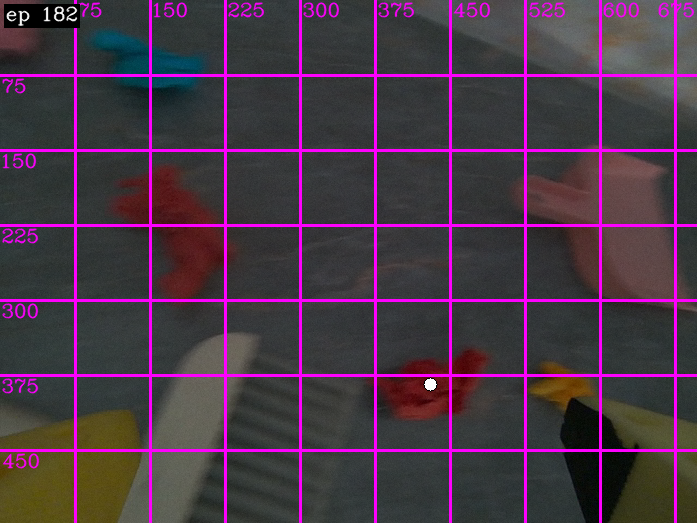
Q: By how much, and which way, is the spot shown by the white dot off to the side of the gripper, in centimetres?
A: Approximately 4.7 centimetres to the right.
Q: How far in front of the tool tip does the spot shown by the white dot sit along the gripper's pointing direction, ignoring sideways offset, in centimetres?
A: Roughly 12.3 centimetres ahead of the tips.
